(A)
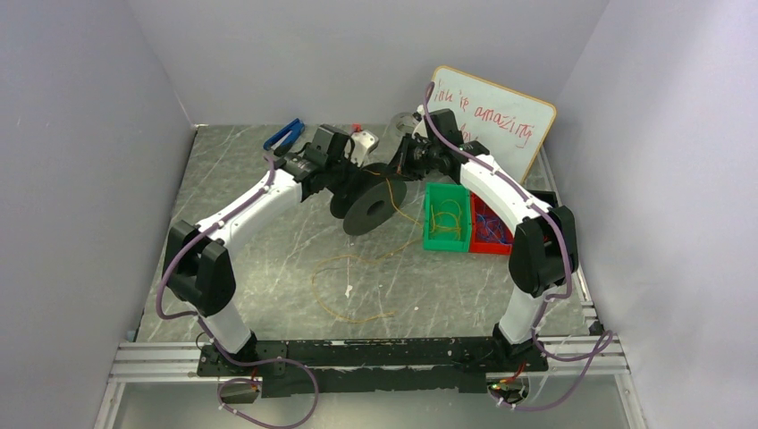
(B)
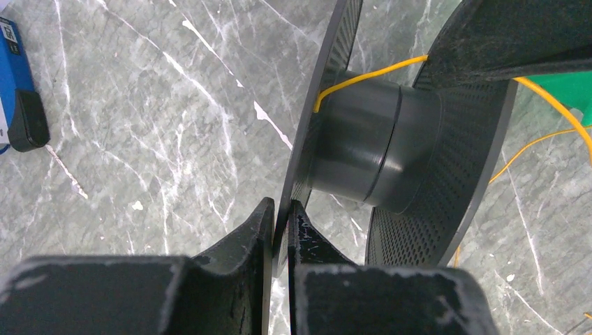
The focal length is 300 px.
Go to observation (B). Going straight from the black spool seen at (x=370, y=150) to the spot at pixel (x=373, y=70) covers sixteen centimetres.
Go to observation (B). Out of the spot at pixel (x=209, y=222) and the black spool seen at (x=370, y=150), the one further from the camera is the spot at pixel (x=209, y=222).
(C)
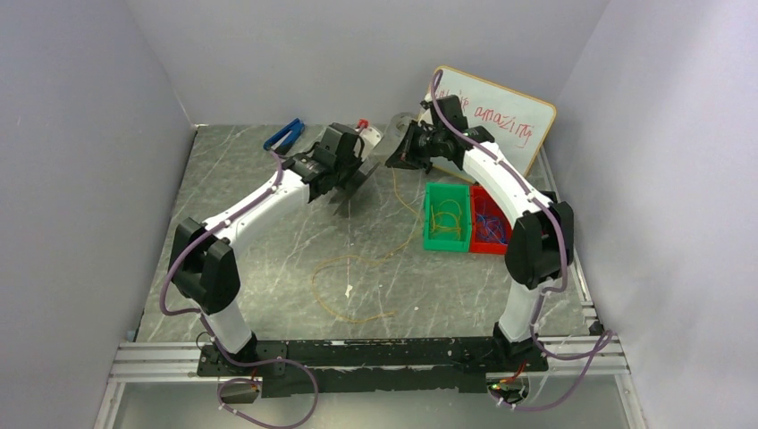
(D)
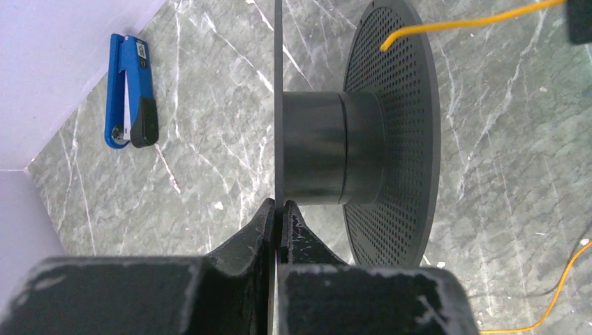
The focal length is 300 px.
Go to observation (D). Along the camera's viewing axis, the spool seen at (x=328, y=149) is eighteen centimetres out.
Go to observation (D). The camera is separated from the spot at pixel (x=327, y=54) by thirty-two centimetres.
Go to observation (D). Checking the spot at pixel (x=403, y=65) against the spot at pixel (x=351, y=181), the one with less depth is the spot at pixel (x=403, y=65).
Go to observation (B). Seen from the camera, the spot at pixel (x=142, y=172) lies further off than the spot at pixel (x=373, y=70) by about five centimetres.
